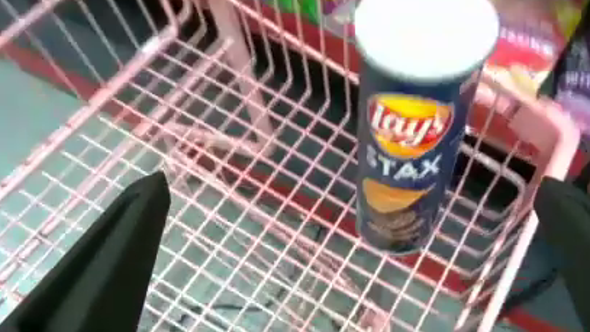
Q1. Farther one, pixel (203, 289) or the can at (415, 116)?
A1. Pixel (203, 289).

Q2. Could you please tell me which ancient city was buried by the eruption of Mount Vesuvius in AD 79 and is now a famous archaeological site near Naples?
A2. The city was Pompeii, although nearby Herculaneum was buried as well.

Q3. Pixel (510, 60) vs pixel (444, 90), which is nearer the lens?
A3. Pixel (444, 90).

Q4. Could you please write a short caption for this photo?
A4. A dark canister of Lay's Stax stands in a pink wire basket between two black gripper fingers.

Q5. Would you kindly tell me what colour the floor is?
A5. Greenish grey

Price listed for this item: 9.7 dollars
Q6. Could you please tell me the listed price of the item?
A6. The listed price is 9.7 dollars.

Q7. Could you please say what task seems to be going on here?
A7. Picking up or placing a snack canister

